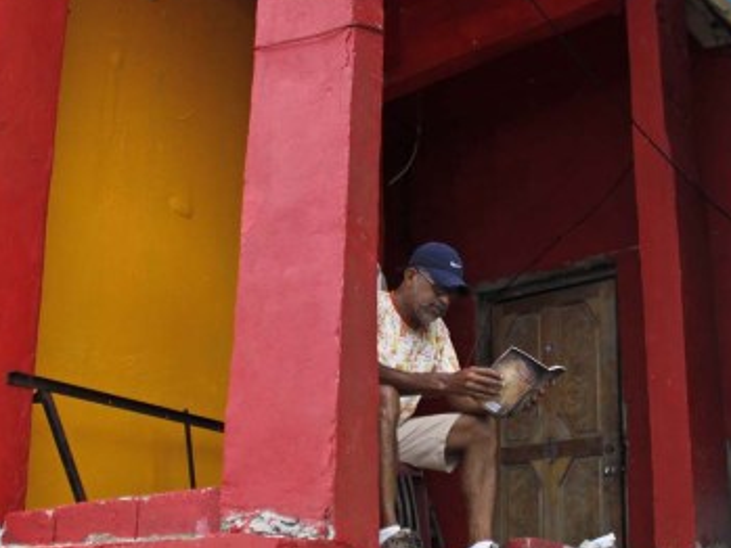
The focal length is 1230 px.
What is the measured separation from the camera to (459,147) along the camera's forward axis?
7.31 m

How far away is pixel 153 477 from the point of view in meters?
5.26

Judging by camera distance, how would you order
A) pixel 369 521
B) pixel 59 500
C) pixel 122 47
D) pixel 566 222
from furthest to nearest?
pixel 566 222 > pixel 122 47 > pixel 59 500 > pixel 369 521

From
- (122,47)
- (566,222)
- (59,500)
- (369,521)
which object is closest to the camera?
(369,521)

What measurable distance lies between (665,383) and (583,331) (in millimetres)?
1474

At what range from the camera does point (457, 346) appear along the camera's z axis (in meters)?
6.90

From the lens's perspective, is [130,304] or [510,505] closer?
[130,304]

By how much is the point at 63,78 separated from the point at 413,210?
2599mm

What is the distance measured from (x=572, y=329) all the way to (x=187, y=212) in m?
2.21

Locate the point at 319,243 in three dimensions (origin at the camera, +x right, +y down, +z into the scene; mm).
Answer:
(-125, -82, 3323)

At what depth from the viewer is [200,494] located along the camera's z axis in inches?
135

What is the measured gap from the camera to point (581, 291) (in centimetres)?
670

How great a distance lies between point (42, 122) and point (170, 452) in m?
1.56

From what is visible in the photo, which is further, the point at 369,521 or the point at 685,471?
the point at 685,471

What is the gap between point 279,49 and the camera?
3636 mm

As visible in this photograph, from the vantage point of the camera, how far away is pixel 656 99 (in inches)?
215

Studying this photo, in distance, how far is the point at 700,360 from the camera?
5.24 meters

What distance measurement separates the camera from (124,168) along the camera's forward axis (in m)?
5.56

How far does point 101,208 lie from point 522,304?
2559mm

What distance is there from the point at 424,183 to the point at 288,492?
4.40m

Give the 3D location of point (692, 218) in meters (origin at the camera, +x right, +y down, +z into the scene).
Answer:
(1.44, -0.24, 5.50)

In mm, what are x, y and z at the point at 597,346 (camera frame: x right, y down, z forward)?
(1220, 381, 6510)

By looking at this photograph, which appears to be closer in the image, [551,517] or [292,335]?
[292,335]
